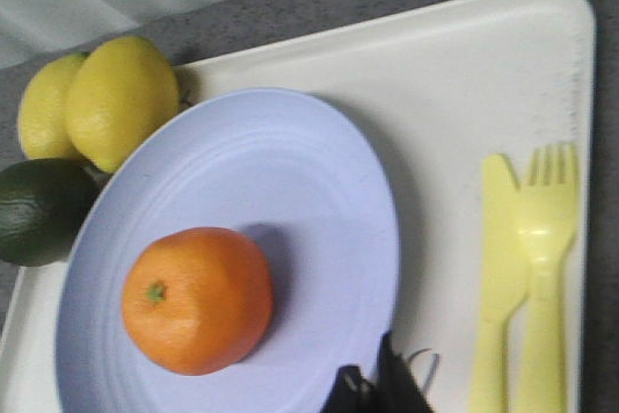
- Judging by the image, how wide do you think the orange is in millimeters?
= 71
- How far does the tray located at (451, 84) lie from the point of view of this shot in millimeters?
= 297
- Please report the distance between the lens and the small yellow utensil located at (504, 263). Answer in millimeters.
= 254
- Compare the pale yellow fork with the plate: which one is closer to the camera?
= pale yellow fork
